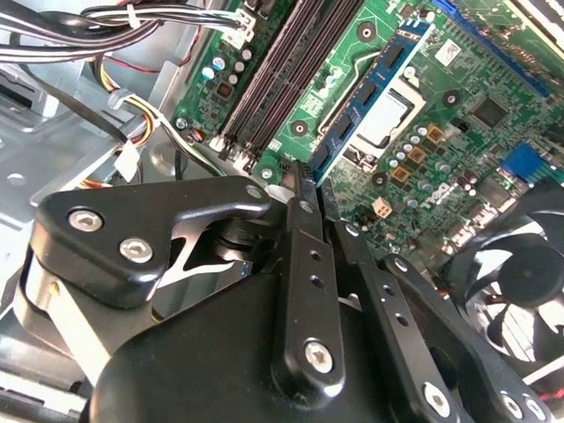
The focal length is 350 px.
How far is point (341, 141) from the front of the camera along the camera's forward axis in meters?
0.15

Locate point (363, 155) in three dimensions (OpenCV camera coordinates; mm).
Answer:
(61, -39, 256)

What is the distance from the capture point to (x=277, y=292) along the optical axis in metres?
0.09

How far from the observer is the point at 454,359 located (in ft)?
0.31

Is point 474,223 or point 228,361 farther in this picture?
point 474,223

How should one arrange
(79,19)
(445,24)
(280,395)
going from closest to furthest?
(280,395) < (79,19) < (445,24)

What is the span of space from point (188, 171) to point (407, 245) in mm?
195

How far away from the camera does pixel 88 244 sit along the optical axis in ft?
0.23

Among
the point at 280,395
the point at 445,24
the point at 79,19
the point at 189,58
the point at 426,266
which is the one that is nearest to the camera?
the point at 280,395

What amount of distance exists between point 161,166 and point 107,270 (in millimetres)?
225

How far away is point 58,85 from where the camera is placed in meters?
0.18

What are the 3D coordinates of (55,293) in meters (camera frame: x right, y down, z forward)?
(-0.048, 0.018, 0.074)

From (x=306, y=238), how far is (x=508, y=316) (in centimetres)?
16.4

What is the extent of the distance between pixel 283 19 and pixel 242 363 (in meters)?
0.20

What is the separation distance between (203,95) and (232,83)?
0.03 m

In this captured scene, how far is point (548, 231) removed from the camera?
200 millimetres

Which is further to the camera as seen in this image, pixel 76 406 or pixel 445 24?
pixel 445 24

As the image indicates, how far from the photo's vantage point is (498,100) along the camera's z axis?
0.24 meters

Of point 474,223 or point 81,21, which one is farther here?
point 474,223

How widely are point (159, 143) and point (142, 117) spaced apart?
42mm

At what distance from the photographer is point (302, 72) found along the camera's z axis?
8.97 inches

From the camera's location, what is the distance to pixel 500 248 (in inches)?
8.76

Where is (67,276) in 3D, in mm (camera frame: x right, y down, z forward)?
(-44, 14, 71)
